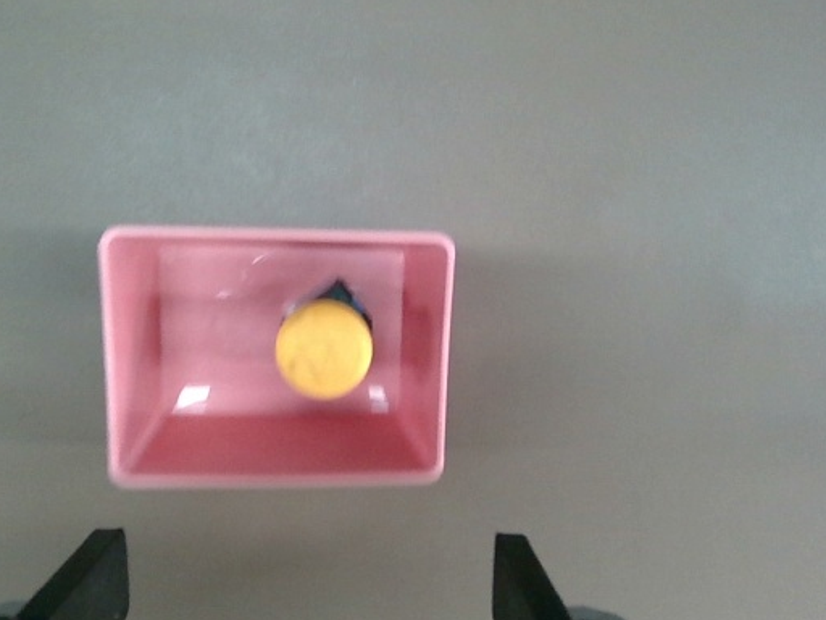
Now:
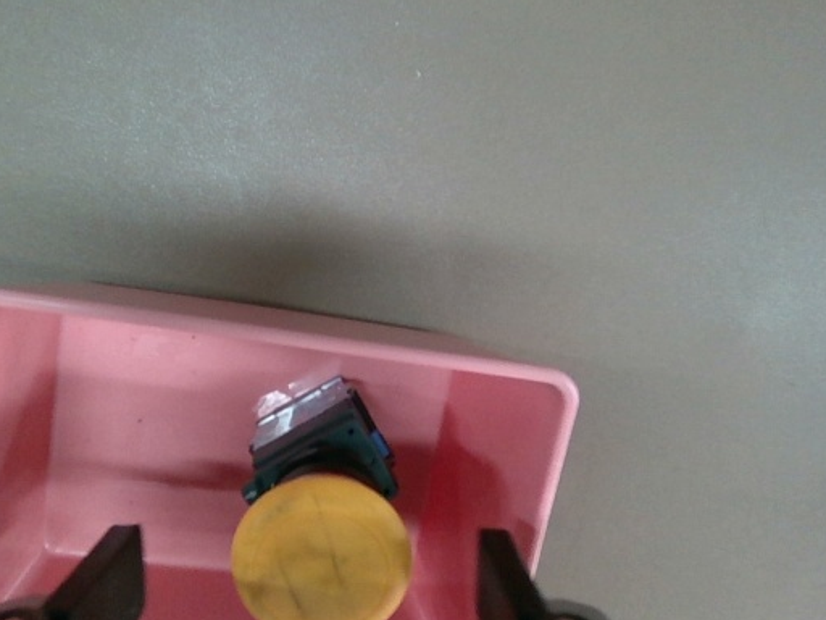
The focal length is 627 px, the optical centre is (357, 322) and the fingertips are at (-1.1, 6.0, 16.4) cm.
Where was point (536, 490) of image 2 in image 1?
[441, 310]
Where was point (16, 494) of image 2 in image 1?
[149, 365]
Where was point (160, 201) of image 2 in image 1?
[208, 182]
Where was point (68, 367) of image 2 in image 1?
[166, 292]
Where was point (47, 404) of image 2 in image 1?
[157, 317]
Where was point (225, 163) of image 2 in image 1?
[243, 155]
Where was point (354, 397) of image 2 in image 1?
[341, 285]
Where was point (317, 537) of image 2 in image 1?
[319, 332]
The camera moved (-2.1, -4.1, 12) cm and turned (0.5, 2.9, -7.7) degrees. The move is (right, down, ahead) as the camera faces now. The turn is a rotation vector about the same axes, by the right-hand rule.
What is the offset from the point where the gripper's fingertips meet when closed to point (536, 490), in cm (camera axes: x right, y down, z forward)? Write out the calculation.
Match in image 1: (441, 310)
Lens distortion: small
Without the rotation = (441, 310) rotated by (-0.5, -2.9, 7.7) degrees = (409, 325)
Parallax in y = 325 − 490 = -165 px
Pixels from centre = 325 − 322 = 3 px
Depth = (focal length × move down − pixels from centre × move ahead) ÷ parallax = (627 × (-4.1) − 3 × 12) ÷ (-165) = (-2570.7 − 36) ÷ (-165) = -2606.7 ÷ (-165) = 15.8 cm
Right of the camera = (x − centre x) × depth ÷ focal length = (536 − 357) × 15.8 ÷ 627 = 4.5 cm
Down from the camera = (y − centre y) × depth ÷ focal length = (490 − 322) × 15.8 ÷ 627 = 4.2 cm
From the fingertips = (right, down, depth) − fingertips = (4.5, 4.2, 15.8) − (-1.1, 6.0, 16.4) = (5.6, -1.8, -0.6) cm
Between the fingers? no
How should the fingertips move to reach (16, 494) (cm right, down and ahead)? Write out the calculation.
Match in image 1: (149, 365)
Lens distortion: small
Without the rotation = (149, 365) rotated by (-0.5, -2.9, 7.7) degrees = (109, 340)
Parallax in y = 340 − 494 = -154 px
Pixels from centre = 340 − 322 = 18 px
Depth = (focal length × move down − pixels from centre × move ahead) ÷ parallax = (627 × (-4.1) − 18 × 12) ÷ (-154) = (-2570.7 − 216) ÷ (-154) = -2786.7 ÷ (-154) = 18.1 cm
Right of the camera = (x − centre x) × depth ÷ focal length = (16 − 357) × 18.1 ÷ 627 = -9.8 cm
Down from the camera = (y − centre y) × depth ÷ focal length = (494 − 322) × 18.1 ÷ 627 = 5.0 cm
From the fingertips = (right, down, depth) − fingertips = (-9.8, 5.0, 18.1) − (-1.1, 6.0, 16.4) = (-8.7, -1.0, 1.7) cm
Between the fingers? no
